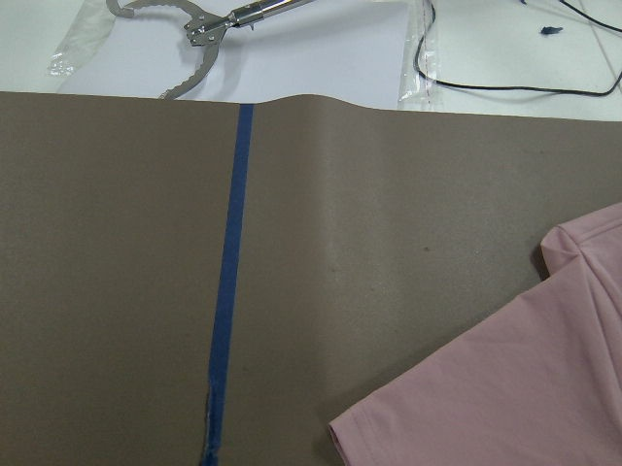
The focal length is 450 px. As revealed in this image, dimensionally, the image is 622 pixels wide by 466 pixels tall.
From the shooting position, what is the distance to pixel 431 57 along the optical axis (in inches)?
20.68

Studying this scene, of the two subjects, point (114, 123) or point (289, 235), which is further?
point (114, 123)

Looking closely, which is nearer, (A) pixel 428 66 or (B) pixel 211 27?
(B) pixel 211 27

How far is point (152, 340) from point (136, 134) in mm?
149

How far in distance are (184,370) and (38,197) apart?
0.150 metres

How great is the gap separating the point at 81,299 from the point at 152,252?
1.81 inches

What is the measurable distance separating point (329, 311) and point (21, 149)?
23.4 centimetres

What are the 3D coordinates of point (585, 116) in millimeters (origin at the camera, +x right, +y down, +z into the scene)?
(301, -132, 495)

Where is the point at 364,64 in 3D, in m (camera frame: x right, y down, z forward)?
(0.060, -0.192, 0.506)

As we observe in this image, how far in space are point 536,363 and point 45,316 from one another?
0.897ft

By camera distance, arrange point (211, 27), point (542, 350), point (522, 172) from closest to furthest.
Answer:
point (542, 350)
point (522, 172)
point (211, 27)

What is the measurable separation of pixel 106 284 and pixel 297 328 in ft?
0.370

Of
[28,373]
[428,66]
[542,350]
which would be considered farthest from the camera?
[428,66]

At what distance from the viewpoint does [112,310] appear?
0.830 feet

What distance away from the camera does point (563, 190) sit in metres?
0.311

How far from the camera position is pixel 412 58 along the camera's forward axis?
0.520 metres

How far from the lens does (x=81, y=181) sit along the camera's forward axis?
294 mm

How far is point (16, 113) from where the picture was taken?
1.045ft

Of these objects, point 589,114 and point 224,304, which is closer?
point 224,304

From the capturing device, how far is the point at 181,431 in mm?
224

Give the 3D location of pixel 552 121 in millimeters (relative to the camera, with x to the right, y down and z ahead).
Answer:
(183, -86, 342)

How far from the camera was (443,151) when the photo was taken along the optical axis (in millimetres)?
322

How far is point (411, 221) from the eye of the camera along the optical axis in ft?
0.958
